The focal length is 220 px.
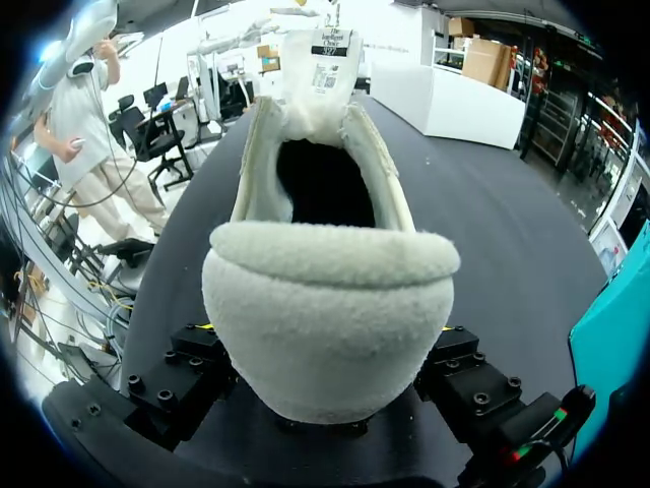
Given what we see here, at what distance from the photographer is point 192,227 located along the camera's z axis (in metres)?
0.199

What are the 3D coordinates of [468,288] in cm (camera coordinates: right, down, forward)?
(11.6, 4.0, 14.3)

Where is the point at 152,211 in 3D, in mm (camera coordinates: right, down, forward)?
(-1066, -168, 1006)

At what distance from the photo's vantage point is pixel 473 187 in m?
0.237

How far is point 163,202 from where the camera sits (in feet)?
4.668

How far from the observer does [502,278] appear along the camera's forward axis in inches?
5.72

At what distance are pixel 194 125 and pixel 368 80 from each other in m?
1.783

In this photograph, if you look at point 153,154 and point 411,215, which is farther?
point 153,154

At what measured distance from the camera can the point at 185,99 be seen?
1363mm

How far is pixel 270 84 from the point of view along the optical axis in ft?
9.019

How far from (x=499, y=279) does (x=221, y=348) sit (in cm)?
21.1

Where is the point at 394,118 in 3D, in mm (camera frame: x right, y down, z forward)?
(159, -277, 421)

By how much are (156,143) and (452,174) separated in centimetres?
241.3

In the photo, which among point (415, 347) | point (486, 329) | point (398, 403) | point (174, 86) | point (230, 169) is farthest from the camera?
point (174, 86)

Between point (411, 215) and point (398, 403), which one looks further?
point (411, 215)

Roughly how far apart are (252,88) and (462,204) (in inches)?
175.77

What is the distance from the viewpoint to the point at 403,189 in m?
0.228

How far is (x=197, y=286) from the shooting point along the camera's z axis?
15.2 centimetres

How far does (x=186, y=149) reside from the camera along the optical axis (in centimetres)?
147.0

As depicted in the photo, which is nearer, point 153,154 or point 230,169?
point 230,169

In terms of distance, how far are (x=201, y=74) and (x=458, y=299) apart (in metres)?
2.292

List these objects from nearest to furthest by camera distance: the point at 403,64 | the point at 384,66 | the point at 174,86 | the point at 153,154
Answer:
1. the point at 403,64
2. the point at 384,66
3. the point at 153,154
4. the point at 174,86

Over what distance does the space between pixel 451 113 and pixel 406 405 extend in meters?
0.450
